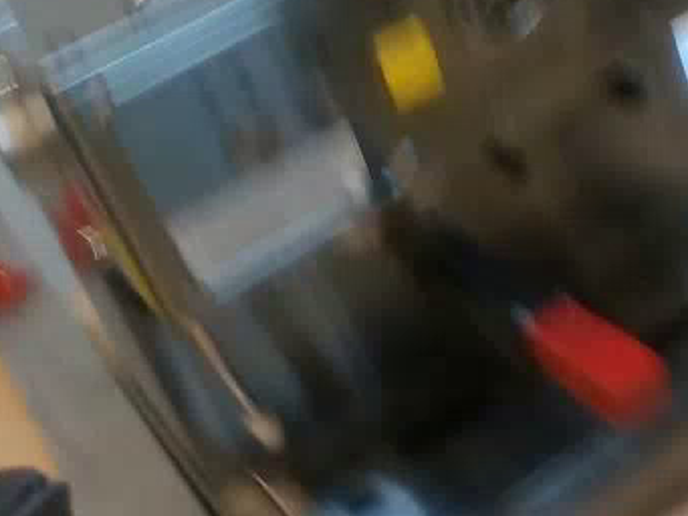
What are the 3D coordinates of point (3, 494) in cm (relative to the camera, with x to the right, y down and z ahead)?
(-3.0, 2.1, 10.9)

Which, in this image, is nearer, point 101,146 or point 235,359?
point 101,146

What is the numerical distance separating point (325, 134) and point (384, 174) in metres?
0.028

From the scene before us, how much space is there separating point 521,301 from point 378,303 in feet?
0.572

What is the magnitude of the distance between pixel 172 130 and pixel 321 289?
0.194 m

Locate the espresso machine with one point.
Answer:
(576, 87)

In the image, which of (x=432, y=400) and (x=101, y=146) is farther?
(x=432, y=400)

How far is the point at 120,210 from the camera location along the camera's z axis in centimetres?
38.4

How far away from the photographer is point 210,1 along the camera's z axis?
38.1 cm

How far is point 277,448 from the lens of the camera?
1.920 ft

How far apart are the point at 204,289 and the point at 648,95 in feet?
0.997

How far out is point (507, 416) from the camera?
56.4 centimetres

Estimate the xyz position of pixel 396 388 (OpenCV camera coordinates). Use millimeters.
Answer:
(26, 65, 605)

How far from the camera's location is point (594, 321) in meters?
0.394

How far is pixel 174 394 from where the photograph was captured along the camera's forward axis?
554mm

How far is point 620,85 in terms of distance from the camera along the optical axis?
1.976 ft

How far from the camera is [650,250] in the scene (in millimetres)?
631

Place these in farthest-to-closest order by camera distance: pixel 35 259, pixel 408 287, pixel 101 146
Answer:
pixel 35 259, pixel 408 287, pixel 101 146
